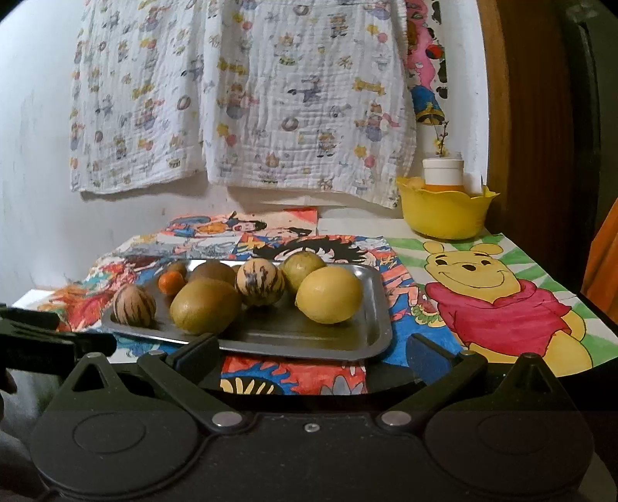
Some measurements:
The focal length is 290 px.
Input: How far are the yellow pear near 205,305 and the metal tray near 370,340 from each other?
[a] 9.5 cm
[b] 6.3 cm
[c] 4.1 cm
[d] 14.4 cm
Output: [d] 14.4 cm
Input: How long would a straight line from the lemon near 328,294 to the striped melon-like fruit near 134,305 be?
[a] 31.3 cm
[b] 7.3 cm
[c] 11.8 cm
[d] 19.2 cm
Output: [d] 19.2 cm
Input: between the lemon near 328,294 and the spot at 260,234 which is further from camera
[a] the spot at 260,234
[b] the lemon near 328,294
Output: [a] the spot at 260,234
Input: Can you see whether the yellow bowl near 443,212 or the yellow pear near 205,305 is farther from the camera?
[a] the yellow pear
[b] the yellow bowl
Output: [b] the yellow bowl
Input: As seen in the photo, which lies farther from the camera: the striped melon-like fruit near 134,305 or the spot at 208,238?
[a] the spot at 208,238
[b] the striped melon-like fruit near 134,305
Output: [a] the spot at 208,238
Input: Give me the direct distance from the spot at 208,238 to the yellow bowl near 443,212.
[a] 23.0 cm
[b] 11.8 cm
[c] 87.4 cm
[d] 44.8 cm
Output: [d] 44.8 cm
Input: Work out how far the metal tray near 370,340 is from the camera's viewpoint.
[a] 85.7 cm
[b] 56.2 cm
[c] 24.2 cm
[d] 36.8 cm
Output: [c] 24.2 cm
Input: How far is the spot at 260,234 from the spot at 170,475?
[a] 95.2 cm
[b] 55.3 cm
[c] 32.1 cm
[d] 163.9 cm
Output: [b] 55.3 cm
